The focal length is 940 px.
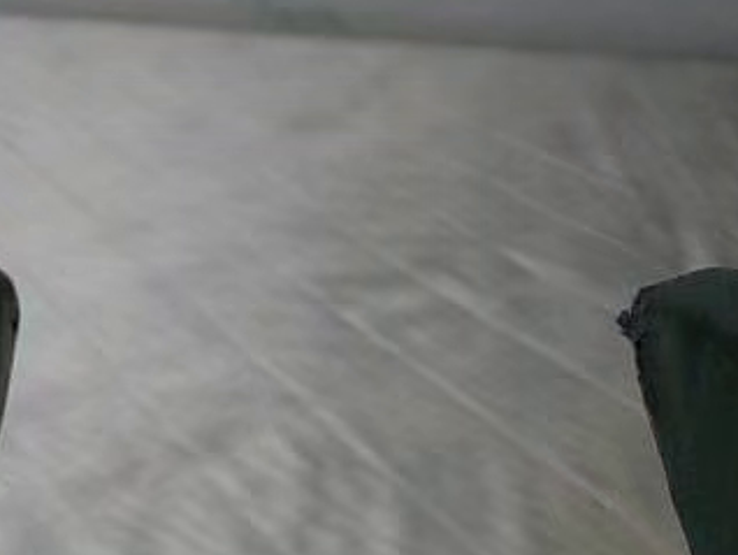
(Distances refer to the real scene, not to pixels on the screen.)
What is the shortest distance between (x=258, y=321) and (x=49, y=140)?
404 mm

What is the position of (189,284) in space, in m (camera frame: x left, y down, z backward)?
(0.150, 0.006, -0.780)

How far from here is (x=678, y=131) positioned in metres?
1.086

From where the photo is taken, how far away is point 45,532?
1.801 ft

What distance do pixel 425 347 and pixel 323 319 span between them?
0.273 ft

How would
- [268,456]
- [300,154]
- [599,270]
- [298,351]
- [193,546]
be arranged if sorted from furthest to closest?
[300,154] > [599,270] > [298,351] > [268,456] > [193,546]

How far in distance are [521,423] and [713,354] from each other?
588 mm

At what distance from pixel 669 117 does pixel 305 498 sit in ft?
2.385

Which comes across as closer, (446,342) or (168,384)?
(168,384)

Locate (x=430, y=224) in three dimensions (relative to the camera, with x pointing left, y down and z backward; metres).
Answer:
(-0.055, -0.049, -0.887)

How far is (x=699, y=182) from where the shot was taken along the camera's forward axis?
98.7 centimetres

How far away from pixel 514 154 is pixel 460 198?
0.403 ft

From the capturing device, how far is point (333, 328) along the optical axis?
29.18 inches

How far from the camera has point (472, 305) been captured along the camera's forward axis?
0.783 metres

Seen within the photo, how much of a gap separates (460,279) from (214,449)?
287 mm

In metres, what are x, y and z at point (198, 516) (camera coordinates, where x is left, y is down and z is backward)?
(0.104, 0.146, -0.570)

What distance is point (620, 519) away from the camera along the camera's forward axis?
0.603 m

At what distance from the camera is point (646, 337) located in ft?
0.358

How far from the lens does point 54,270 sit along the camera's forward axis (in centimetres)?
78.3

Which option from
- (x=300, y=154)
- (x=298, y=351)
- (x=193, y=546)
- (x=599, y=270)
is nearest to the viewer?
(x=193, y=546)

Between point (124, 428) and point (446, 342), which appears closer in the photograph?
point (124, 428)

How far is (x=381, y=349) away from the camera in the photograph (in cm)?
72.6

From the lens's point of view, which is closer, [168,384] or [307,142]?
[168,384]
